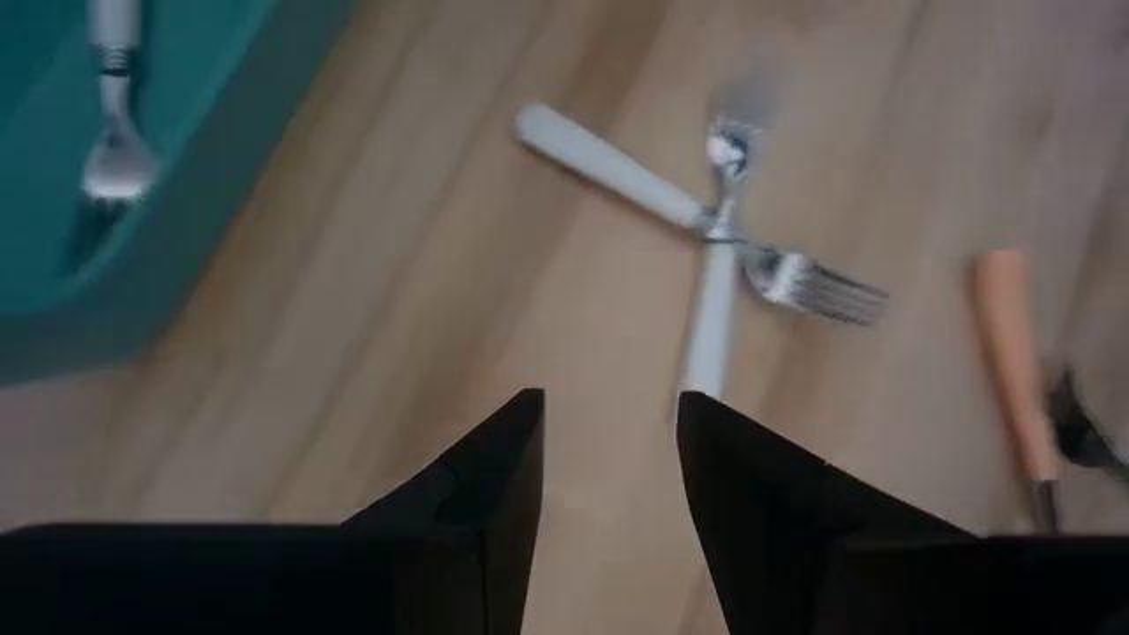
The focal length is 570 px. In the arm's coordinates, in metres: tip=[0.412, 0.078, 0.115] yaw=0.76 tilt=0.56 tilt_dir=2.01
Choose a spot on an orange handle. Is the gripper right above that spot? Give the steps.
Orange handle: at (1001, 276)
Spot straight below the gripper: (536, 426)
Offset right in the image: about 0.218 m
Offset up in the image: about 0.068 m
Image right, in the arm's axes = (cos(yaw), sin(yaw)) = (cos(0.76), sin(0.76)) = (0.725, 0.689)
Image up, in the arm's axes = (-sin(yaw), cos(yaw)) = (-0.689, 0.725)
Move = offset right * image right + offset up * image up = 0.218 * (0.725, 0.689) + 0.068 * (-0.689, 0.725) = (0.111, 0.200) m
Goal = tip + move = (0.412, 0.078) + (0.111, 0.200) = (0.523, 0.278) m
Length of the move = sqrt(0.111^2 + 0.200^2) = 0.229 m
Lined up (within 0.02 m)? 0.229 >= 0.02, so no
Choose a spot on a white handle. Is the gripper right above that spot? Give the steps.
White handle: at (551, 133)
Spot straight below the gripper: (536, 426)
Offset right in the image: about 0.004 m
Offset up in the image: about 0.119 m
Image right, in the arm's axes = (cos(yaw), sin(yaw)) = (cos(0.76), sin(0.76)) = (0.725, 0.689)
Image up, in the arm's axes = (-sin(yaw), cos(yaw)) = (-0.689, 0.725)
Move = offset right * image right + offset up * image up = 0.004 * (0.725, 0.689) + 0.119 * (-0.689, 0.725) = (-0.079, 0.089) m
Goal = tip + move = (0.412, 0.078) + (-0.079, 0.089) = (0.333, 0.167) m
Length of the move = sqrt((-0.079)^2 + 0.089^2) = 0.119 m
Lined up (within 0.02 m)? 0.119 >= 0.02, so no
